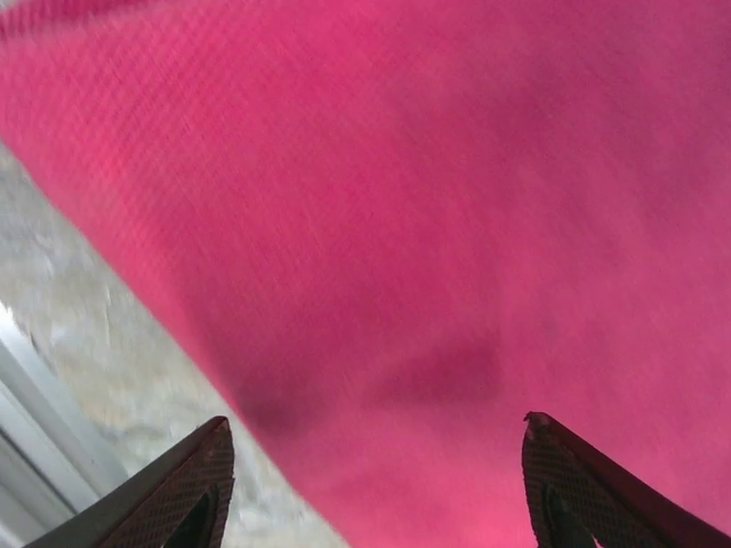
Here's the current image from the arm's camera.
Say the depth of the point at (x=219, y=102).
~0.086 m

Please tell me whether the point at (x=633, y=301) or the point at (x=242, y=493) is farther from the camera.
the point at (x=242, y=493)

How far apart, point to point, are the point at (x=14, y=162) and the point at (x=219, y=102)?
~0.043 m

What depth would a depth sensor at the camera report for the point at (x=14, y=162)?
~0.087 m

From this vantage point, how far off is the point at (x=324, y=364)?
~0.123 m

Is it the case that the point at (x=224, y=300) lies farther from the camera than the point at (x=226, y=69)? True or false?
true

